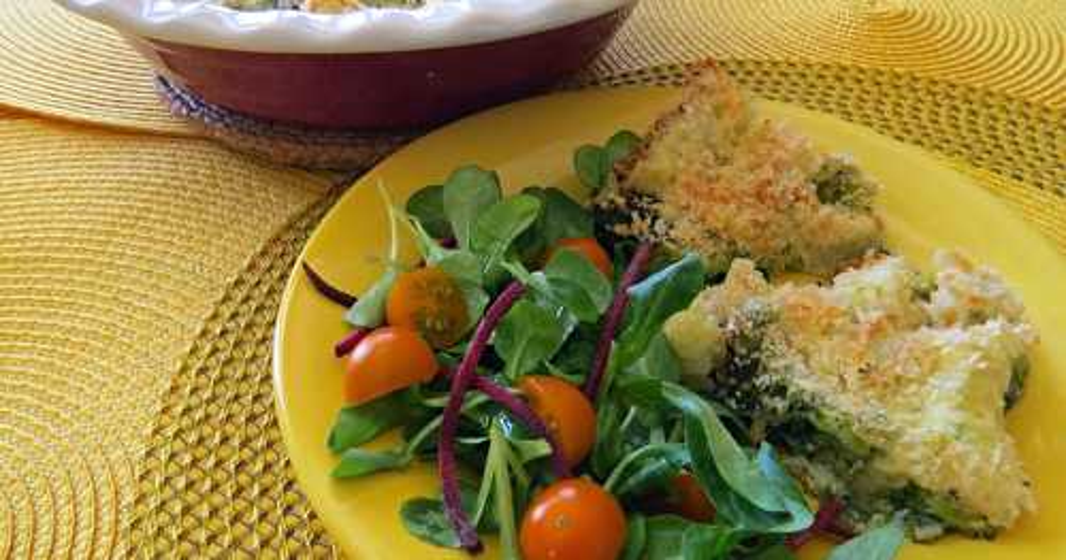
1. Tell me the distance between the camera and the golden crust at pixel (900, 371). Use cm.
Looks like 48.2 cm.
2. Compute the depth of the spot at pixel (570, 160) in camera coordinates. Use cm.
Approximately 59.1 cm.
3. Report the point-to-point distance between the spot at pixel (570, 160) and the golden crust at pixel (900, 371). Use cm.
Around 15.3 cm, point to point.
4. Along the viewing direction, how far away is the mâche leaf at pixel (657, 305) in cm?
Looks like 49.2 cm.
